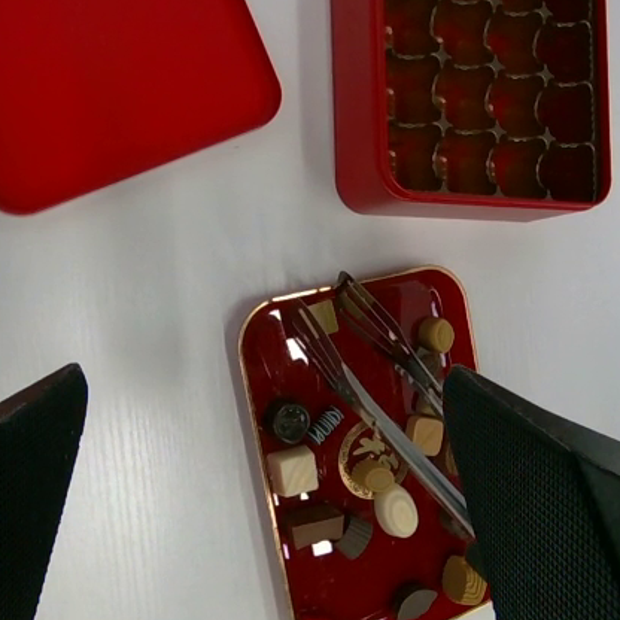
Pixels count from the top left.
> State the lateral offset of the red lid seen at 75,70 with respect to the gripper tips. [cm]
Left: 10.7cm.
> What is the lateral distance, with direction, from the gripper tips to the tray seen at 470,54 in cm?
Right: 12.9cm.
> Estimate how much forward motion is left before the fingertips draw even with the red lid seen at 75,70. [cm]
About 22.9cm.
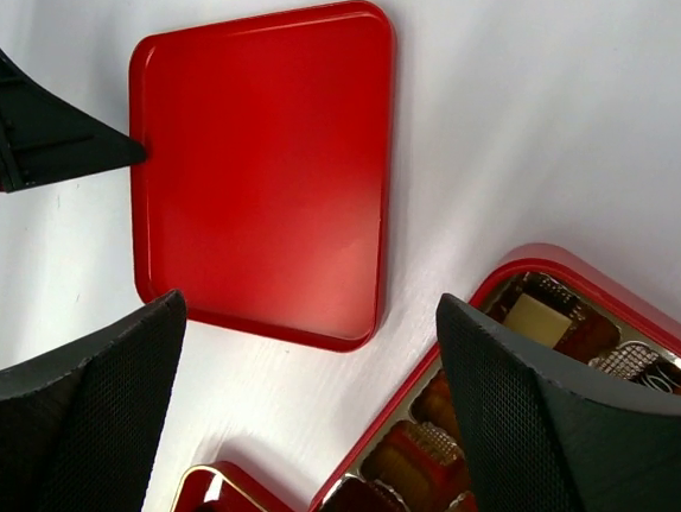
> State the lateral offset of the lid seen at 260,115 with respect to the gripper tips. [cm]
Left: 3.3cm.
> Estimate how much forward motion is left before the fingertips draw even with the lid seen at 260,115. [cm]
About 15.4cm.
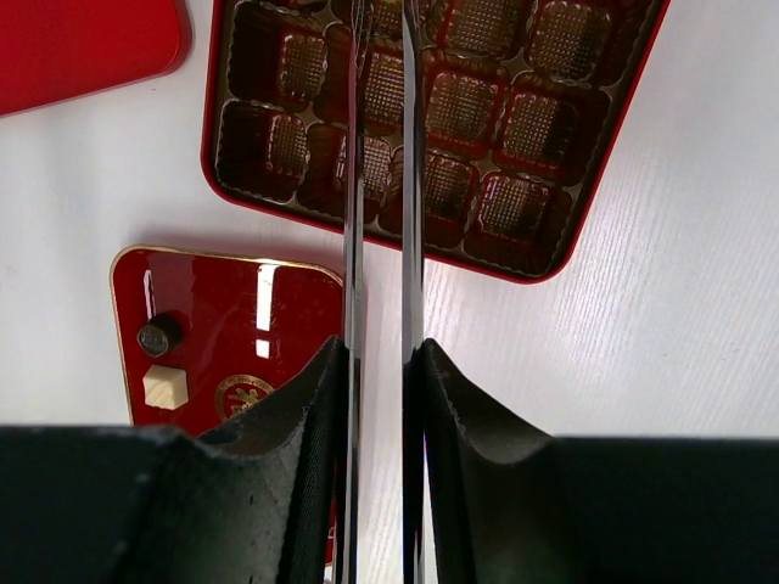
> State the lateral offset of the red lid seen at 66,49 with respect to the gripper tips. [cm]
Left: 19.0cm.
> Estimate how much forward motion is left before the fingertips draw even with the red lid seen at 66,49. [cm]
About 20.5cm.
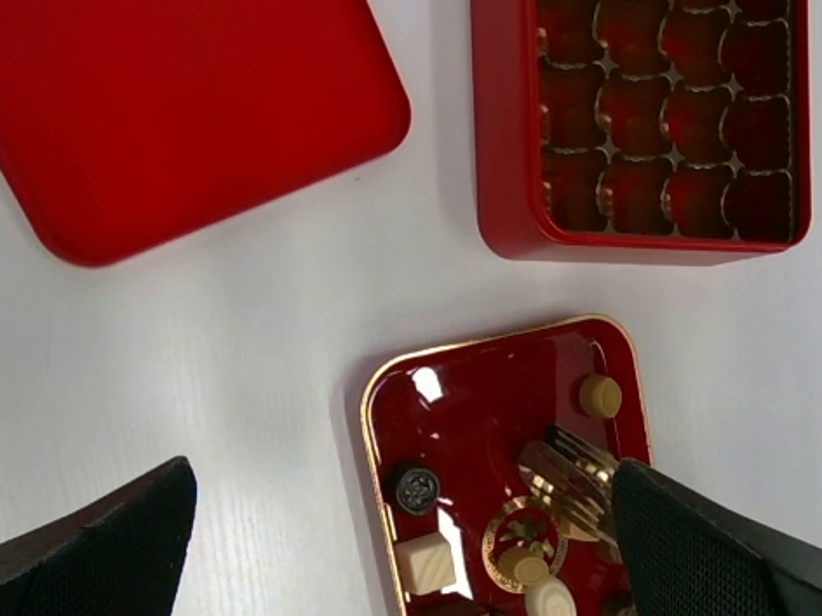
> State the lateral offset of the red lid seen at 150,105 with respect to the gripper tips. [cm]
Left: 11.5cm.
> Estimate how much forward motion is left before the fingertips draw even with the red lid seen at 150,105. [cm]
About 21.6cm.
